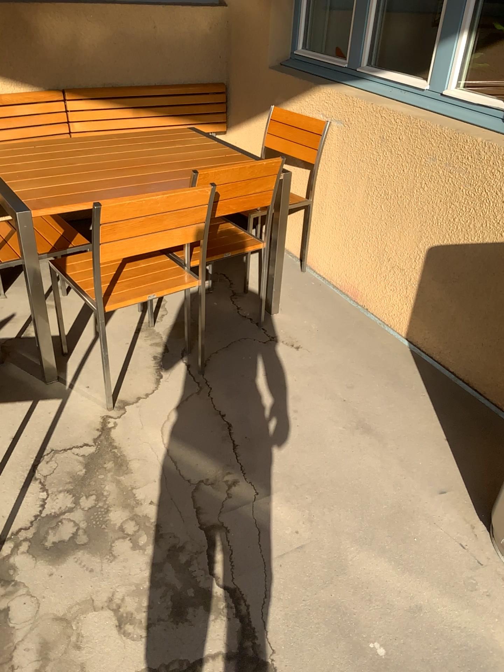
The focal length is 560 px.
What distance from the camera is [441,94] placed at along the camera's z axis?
8.03ft

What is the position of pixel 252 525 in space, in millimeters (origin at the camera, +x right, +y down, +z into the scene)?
(-3, 609, 1786)

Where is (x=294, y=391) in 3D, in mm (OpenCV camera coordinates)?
(175, 244, 2398)

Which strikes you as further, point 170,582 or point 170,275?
point 170,275

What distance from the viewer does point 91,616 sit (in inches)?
59.0

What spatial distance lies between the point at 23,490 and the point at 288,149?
2256 millimetres

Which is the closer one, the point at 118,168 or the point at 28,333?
the point at 118,168

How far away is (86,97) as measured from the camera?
3395mm

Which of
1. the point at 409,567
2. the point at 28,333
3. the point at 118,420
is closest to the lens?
the point at 409,567

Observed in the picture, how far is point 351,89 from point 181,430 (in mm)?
1875

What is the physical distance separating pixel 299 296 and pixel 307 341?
0.44 meters

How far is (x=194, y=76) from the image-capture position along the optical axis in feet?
12.2

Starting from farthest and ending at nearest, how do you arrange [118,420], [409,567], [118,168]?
[118,168], [118,420], [409,567]

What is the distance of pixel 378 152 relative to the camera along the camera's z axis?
2.67 meters

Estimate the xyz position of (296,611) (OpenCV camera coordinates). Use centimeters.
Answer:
(12, 77, 154)

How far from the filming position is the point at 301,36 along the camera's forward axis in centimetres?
325

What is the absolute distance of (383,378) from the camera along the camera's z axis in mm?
2512

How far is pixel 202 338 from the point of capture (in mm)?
2676

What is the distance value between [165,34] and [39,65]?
814 mm

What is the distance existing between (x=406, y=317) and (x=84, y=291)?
151 centimetres

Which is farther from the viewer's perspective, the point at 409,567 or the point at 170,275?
the point at 170,275

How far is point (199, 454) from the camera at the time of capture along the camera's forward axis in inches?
80.4

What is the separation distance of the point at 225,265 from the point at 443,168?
1.37 meters
